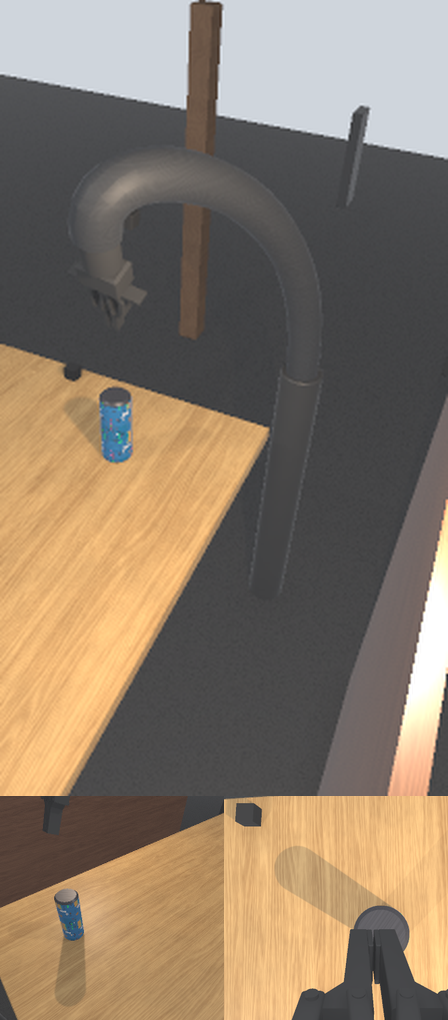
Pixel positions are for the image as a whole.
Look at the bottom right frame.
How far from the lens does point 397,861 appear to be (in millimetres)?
422

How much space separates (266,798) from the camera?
462 millimetres

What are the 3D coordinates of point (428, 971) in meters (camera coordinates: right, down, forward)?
(0.121, 0.083, 0.412)

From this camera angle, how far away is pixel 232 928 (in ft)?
1.538

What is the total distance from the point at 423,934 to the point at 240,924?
259 millimetres

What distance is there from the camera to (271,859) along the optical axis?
459mm

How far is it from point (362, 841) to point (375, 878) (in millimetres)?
55

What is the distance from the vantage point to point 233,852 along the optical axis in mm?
471

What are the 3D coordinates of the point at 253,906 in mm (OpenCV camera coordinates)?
(-118, -3, 463)

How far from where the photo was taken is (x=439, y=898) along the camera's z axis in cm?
41.0

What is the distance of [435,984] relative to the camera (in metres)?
0.410

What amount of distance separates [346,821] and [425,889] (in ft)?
0.476

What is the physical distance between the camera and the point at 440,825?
0.411m

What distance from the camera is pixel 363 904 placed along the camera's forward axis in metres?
0.430

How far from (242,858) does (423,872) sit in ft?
0.854

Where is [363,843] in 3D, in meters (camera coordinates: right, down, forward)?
(0.038, -0.090, 0.432)
